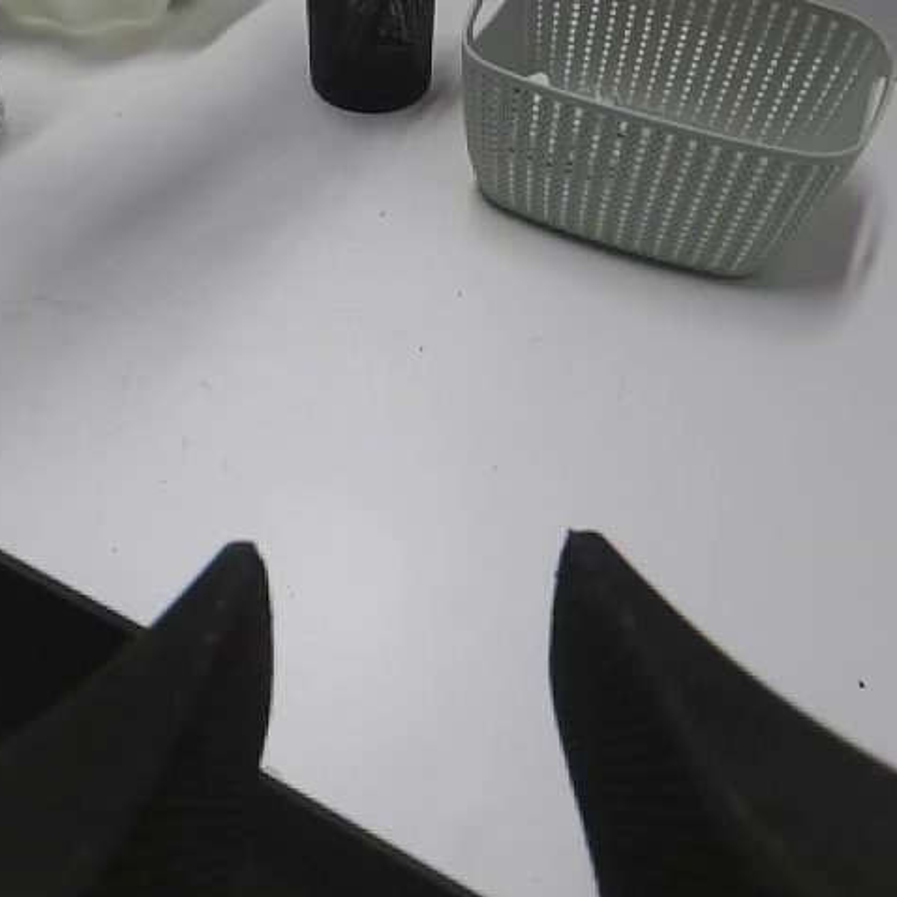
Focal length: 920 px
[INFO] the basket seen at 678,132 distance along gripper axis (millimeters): 334
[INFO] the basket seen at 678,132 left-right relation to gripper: right
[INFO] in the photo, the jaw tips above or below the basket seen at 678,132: below
